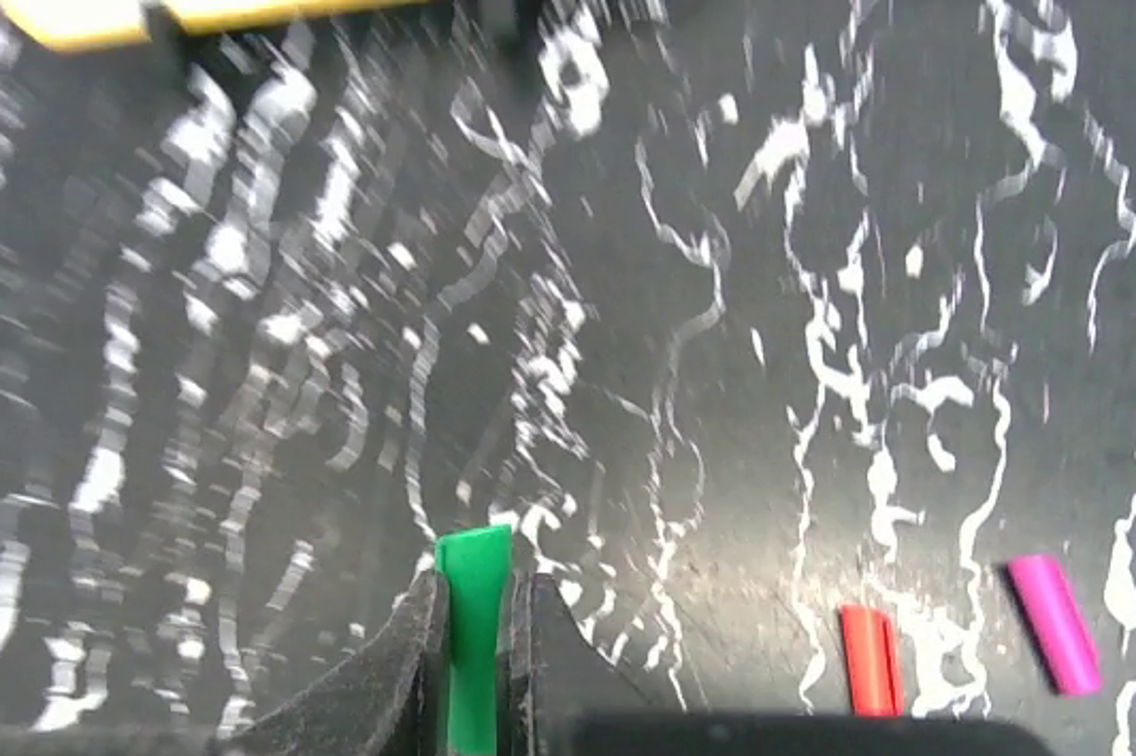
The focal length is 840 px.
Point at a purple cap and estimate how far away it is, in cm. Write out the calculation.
Position in the image: (1036, 576)
Edge pixels: (1030, 557), (1086, 693)
Apparent size = √((1086 − 1030)² + (693 − 557)²) = 147 px
Real size ≈ 4.1 cm
Depth = focal length × real size / apparent size = 840 × 4.1 / 147 = 23.4 cm
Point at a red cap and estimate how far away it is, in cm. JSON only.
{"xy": [866, 629], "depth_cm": 25.4}
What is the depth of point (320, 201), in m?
0.34
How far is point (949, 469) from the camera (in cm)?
26.7
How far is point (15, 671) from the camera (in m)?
0.33
